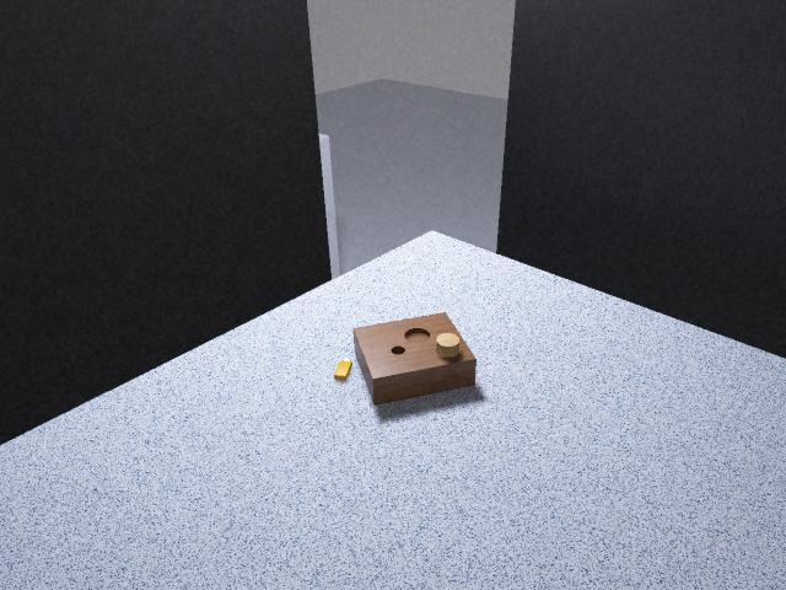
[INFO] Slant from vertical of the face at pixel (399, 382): 0 deg
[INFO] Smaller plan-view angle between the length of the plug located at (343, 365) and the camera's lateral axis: 80 deg
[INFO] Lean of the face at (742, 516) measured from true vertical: 90 deg
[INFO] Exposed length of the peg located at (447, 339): 1.4 cm
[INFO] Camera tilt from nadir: 59 deg
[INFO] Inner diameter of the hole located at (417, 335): 2.9 cm
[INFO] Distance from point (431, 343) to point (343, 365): 10.3 cm
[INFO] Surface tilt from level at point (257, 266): 90 deg
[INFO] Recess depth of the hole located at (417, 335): 0.7 cm
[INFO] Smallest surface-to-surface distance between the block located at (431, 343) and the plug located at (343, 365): 0.8 cm
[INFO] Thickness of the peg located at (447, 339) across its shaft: 2.5 cm
